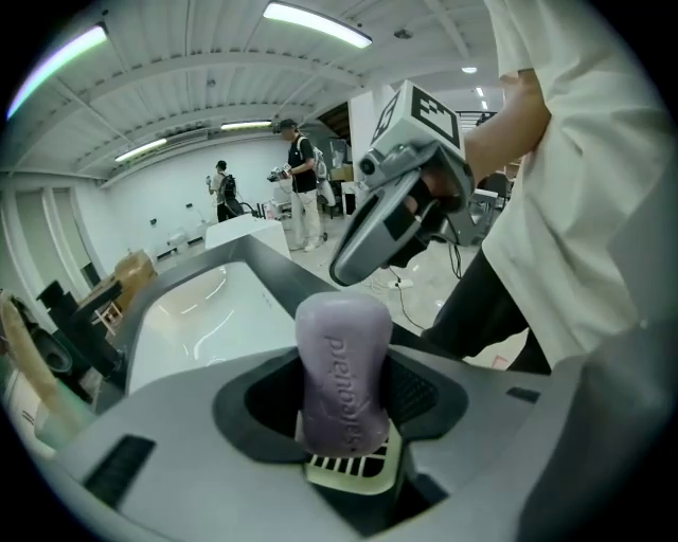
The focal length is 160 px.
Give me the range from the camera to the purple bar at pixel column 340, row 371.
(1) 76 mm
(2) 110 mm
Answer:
(1)
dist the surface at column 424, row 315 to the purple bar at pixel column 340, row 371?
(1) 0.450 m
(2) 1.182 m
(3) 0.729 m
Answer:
(2)
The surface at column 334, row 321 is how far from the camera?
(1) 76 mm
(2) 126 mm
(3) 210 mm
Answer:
(1)
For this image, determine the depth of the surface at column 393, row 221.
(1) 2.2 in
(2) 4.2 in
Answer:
(2)
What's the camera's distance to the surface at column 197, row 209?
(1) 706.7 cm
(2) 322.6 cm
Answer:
(2)
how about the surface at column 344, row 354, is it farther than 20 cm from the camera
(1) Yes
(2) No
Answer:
(2)
